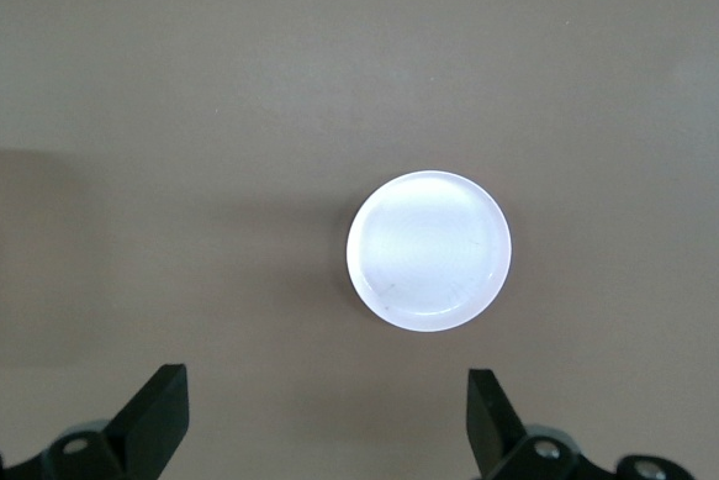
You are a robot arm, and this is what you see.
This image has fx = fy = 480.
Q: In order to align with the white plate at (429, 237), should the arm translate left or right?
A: right
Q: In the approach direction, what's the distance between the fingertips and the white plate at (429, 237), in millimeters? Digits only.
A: 383
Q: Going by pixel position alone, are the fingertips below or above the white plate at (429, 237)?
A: below
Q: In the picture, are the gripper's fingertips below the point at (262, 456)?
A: no
